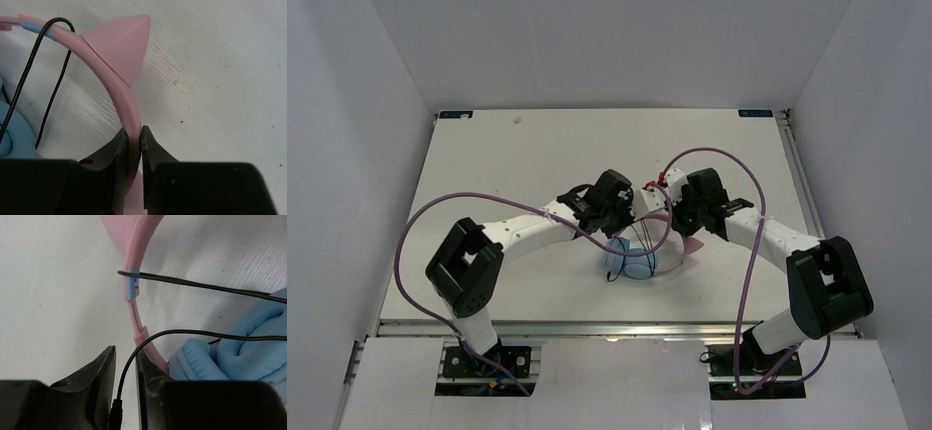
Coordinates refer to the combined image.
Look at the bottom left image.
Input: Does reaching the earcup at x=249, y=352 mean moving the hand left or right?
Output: right
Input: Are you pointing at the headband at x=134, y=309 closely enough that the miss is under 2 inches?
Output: Yes
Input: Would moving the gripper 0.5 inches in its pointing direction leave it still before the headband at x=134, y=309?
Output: Yes
